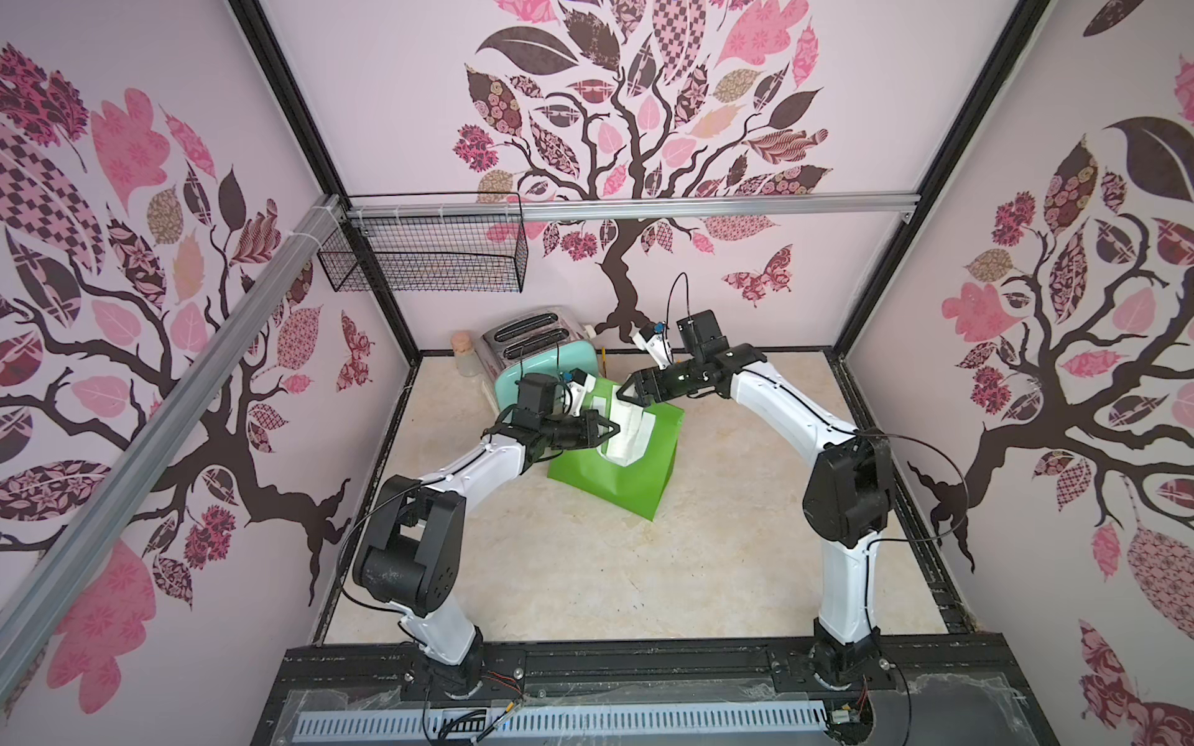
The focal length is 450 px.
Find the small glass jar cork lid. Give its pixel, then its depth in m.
(464, 342), 1.105 m
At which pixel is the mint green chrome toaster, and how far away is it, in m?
(551, 340), 1.004 m
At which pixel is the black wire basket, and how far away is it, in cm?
(360, 254), 97.8 cm
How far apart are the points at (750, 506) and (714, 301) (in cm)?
52.5
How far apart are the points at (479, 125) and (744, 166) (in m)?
0.515
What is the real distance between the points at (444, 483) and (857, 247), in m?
1.064
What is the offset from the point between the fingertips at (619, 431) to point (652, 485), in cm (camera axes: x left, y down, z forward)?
-6.3, 10.4, -0.9
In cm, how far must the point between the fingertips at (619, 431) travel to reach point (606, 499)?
14.2
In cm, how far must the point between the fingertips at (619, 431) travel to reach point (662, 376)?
14.7
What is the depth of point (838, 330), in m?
1.246
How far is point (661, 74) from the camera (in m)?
0.779
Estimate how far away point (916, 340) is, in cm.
85.6
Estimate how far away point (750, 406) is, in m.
0.651
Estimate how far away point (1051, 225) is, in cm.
68.7
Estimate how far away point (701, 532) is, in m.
0.913
